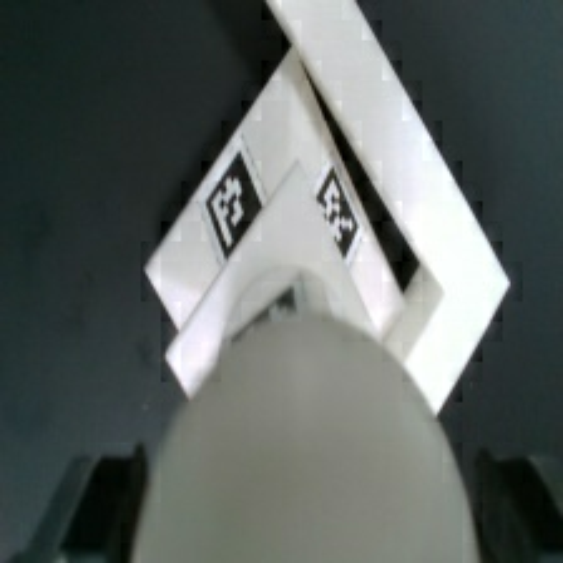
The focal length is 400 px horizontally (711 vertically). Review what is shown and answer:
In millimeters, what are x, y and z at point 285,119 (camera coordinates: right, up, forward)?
(0, 37, 165)

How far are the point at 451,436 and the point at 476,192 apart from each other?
0.07 meters

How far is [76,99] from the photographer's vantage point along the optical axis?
0.580 ft

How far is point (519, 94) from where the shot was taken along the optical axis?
0.18 meters

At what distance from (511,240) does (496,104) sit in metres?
0.04

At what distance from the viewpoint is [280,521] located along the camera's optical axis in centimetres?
6.8

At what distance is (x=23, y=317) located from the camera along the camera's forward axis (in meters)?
0.19

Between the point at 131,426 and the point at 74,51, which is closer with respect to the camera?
the point at 74,51

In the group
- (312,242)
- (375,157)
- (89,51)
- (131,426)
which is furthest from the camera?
(131,426)

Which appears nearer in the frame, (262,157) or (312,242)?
(312,242)

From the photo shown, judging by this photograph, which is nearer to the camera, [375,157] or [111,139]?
[375,157]

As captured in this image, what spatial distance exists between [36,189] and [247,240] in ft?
0.39

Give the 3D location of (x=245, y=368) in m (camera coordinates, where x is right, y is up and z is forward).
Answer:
(-0.008, -0.010, 0.080)

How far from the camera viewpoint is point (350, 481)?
7.0 cm

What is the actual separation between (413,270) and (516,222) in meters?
0.05

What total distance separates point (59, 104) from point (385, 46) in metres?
0.15

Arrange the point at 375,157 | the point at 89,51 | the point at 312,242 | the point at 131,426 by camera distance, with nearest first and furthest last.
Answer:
the point at 312,242 → the point at 375,157 → the point at 89,51 → the point at 131,426

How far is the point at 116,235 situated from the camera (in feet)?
0.61

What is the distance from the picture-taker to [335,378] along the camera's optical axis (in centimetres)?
7.8

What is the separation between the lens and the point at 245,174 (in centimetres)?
16.7

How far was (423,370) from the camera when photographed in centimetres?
16.7

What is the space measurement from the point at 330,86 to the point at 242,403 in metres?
0.10

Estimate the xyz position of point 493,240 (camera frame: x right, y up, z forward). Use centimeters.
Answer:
(10.0, 1.0, 19.0)
